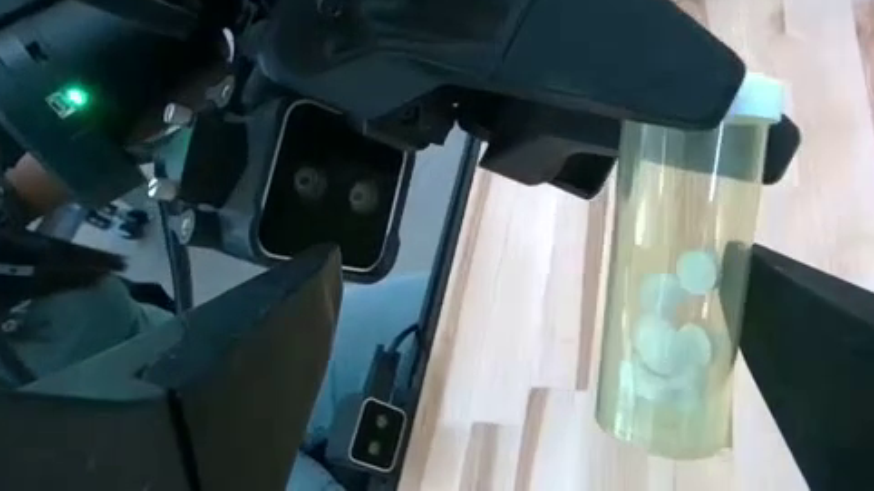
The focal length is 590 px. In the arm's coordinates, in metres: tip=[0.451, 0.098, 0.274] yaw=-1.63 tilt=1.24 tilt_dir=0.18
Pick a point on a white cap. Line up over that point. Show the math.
White cap: pixel (757, 104)
Going straight down, the gripper lands: below the image
Error right in the image ≈ 0.045 m
Error up in the image ≈ 0.011 m
Image right, in the arm's axes = (cos(yaw), sin(yaw)) = (cos(-1.63), sin(-1.63)) = (-0.059, -0.998)
Image up, in the arm's axes = (-sin(yaw), cos(yaw)) = (0.998, -0.059)
Move = error right × image right + error up × image up = 0.045 × (-0.059, -0.998) + 0.011 × (0.998, -0.059) = (0.008, -0.046) m
Target = tip + move = (0.451, 0.098) + (0.008, -0.046) = (0.459, 0.052) m
Length of the move = √(0.008² + (-0.046)²) = 0.047 m
Lined up already (within 0.02 m)? 0.047 ≥ 0.02, so no
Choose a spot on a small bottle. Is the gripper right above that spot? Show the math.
Small bottle: pixel (688, 171)
Going straight down, the gripper lands: below the image
Error right in the image ≈ 0.032 m
Error up in the image ≈ 0.004 m
Image right, in the arm's axes = (cos(yaw), sin(yaw)) = (cos(-1.63), sin(-1.63)) = (-0.059, -0.998)
Image up, in the arm's axes = (-sin(yaw), cos(yaw)) = (0.998, -0.059)
Move = error right × image right + error up × image up = 0.032 × (-0.059, -0.998) + 0.004 × (0.998, -0.059) = (0.002, -0.032) m
Target = tip + move = (0.451, 0.098) + (0.002, -0.032) = (0.453, 0.066) m
Length of the move = √(0.002² + (-0.032)²) = 0.032 m
Lined up (within 0.02 m)? 0.032 ≥ 0.02, so no
